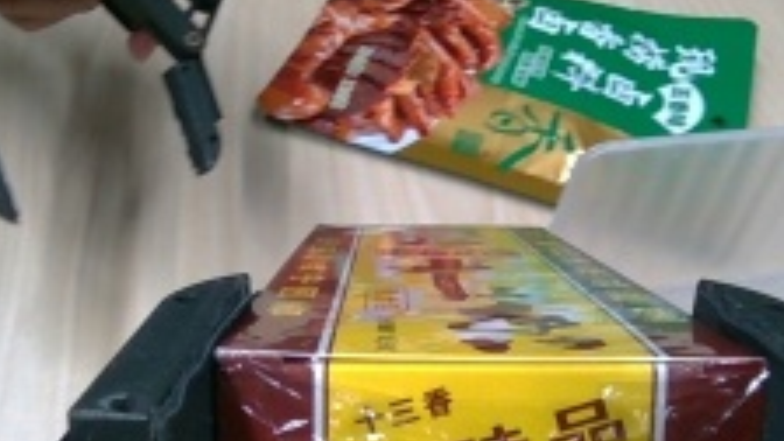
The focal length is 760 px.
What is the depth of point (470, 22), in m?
0.407
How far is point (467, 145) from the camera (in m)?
0.362
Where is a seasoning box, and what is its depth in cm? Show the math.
Location: (481, 404)
Endpoints: (218, 388), (761, 388)
Size in the image = 761 - 218 = 543 px
True size ~ 5.4 cm
Depth = focal length * true size / size in the image = 760 * 5.4 / 543 = 7.6 cm
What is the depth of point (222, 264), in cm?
31.8
